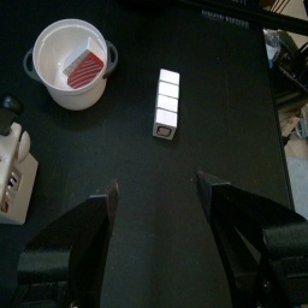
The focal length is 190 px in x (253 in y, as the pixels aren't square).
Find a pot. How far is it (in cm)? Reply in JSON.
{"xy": [53, 59], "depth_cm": 32.4}
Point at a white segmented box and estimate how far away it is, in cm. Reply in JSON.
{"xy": [167, 102], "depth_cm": 32.4}
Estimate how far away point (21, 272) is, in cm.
6.8
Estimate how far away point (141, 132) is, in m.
0.339
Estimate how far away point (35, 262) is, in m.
0.069
